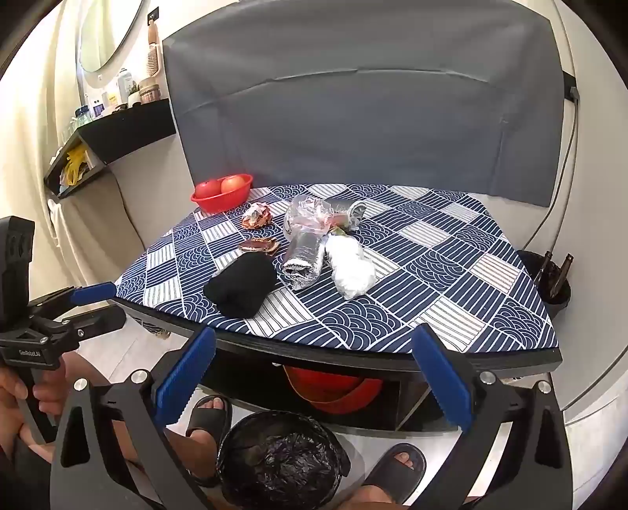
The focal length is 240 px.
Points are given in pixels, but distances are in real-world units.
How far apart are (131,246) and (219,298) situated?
105.1cm

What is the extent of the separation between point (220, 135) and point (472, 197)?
0.725 metres

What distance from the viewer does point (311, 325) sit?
0.270m

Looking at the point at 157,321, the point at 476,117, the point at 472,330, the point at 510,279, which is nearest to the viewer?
the point at 472,330

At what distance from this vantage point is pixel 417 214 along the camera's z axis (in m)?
0.461

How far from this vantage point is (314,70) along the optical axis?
445mm

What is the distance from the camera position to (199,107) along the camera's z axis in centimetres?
56.4

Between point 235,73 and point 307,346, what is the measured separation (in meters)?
0.672

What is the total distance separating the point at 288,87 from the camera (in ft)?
1.594

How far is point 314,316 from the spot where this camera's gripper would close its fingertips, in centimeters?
16.1

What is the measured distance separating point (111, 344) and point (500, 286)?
1320mm

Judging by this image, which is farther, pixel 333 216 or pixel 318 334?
pixel 333 216

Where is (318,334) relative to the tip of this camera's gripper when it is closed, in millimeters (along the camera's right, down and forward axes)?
(7, 44, 126)

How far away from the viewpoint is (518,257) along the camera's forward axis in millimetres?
306

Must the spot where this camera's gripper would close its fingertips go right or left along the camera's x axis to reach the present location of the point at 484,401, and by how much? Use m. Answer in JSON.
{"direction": "right", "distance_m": 0.053}

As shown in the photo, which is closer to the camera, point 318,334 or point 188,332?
point 318,334

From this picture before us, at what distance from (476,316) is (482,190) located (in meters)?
0.447

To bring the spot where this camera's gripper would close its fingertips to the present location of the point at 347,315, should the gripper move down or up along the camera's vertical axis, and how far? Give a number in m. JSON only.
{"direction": "down", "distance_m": 0.029}

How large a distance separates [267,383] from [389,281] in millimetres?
445

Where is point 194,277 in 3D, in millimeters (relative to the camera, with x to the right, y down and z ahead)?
(-202, 29, 384)

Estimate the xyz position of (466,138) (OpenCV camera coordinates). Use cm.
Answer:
(37.9, -29.9, 44.2)

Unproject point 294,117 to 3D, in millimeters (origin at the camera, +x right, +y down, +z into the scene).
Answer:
(-43, -365, 537)

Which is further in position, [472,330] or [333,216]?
[333,216]

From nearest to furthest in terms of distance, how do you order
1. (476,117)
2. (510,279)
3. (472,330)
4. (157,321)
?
(472,330) < (510,279) < (157,321) < (476,117)

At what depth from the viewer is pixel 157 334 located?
0.523 m

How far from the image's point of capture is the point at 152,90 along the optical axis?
1.613ft

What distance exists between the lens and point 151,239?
101.2cm
